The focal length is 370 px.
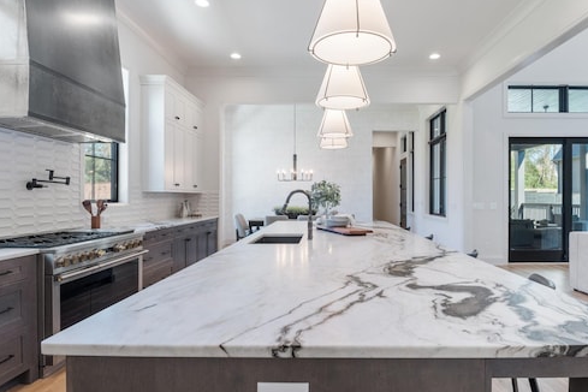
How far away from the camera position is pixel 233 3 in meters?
3.96

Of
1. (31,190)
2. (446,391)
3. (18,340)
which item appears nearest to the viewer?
(446,391)

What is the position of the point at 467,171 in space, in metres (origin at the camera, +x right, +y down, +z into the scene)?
(2.80, -0.40, 5.68)

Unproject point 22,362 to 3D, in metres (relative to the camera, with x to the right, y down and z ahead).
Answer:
(-1.65, 1.02, 2.37)

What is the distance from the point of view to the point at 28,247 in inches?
94.9

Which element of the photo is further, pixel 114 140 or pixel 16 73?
pixel 114 140

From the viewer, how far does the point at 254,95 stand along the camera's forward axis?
6.03 m

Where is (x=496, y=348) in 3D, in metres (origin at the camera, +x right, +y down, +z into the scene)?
(0.42, 0.32, 0.73)

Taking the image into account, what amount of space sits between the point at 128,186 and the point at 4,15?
7.38 feet

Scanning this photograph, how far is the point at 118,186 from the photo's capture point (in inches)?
172

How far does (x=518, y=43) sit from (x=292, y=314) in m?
4.40

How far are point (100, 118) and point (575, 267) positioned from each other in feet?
18.1

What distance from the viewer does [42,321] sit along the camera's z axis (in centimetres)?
247

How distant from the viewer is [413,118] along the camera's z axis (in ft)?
30.4

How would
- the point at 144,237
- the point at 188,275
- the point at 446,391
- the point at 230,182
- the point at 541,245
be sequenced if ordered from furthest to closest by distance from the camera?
the point at 230,182 > the point at 541,245 > the point at 144,237 > the point at 188,275 > the point at 446,391

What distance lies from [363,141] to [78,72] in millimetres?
7531

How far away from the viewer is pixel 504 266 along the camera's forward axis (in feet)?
20.0

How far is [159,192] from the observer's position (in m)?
5.09

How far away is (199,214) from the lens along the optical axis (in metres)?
5.80

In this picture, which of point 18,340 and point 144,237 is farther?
point 144,237

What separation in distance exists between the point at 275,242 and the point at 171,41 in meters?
3.47

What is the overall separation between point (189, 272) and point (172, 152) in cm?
368

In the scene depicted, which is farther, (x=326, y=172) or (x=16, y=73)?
(x=326, y=172)
